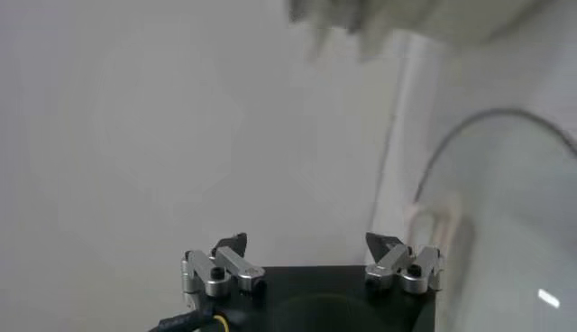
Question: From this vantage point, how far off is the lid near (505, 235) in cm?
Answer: Roughly 24.8 centimeters

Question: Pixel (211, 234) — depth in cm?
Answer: Roughly 68.2 centimeters

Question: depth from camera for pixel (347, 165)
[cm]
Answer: Roughly 64.8 centimeters

